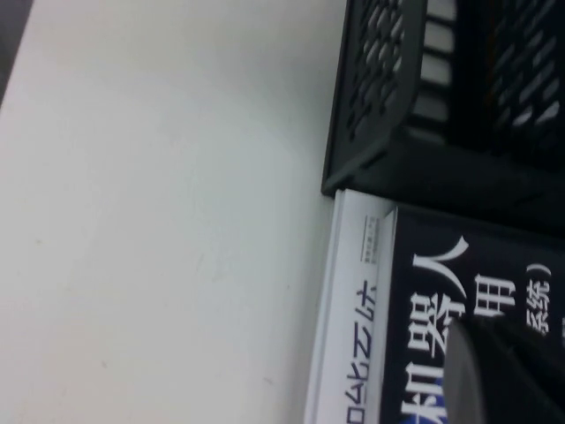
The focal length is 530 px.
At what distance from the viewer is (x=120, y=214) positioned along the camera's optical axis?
29.0 centimetres

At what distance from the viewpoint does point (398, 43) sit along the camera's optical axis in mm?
261

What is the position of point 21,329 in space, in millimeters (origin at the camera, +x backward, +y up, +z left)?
(-262, -53, 125)

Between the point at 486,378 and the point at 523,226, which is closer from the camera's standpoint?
the point at 486,378

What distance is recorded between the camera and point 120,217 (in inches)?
11.38

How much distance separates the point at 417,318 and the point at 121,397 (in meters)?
0.15

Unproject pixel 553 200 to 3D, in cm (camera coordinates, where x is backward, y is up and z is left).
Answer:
(-26.9, 1.0, -13.7)

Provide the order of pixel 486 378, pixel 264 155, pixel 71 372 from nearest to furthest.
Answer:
pixel 486 378, pixel 71 372, pixel 264 155

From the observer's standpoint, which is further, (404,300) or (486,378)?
(404,300)

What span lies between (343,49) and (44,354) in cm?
25.3

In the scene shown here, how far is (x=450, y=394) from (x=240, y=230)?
0.21 meters

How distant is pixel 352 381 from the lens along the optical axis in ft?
0.91

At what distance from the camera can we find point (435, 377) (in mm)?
267

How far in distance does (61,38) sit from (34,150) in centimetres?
7.1

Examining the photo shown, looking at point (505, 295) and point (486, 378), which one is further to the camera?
point (505, 295)

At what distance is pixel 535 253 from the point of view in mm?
301

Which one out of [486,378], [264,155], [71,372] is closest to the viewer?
[486,378]

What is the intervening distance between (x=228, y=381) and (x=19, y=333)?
0.345 feet

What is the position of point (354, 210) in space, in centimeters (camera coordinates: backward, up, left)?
(-30.1, 0.5, -4.3)

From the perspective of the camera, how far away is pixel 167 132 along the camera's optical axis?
310mm

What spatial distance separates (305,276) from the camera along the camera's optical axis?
0.31 metres

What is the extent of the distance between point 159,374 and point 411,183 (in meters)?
0.16

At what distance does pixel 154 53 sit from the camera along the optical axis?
1.055 feet
